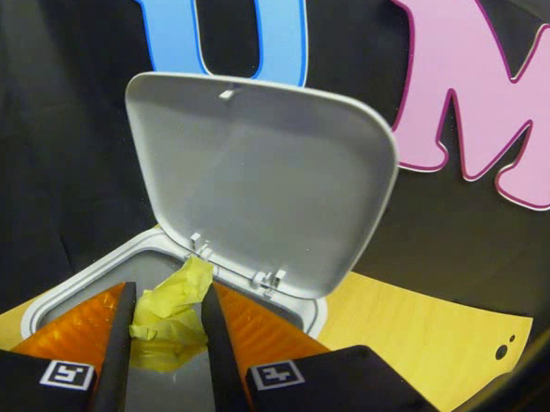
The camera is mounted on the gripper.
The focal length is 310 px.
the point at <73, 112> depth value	48.8 centimeters
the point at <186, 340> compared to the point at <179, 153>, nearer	The point at <186, 340>
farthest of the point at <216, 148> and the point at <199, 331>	The point at <216, 148>
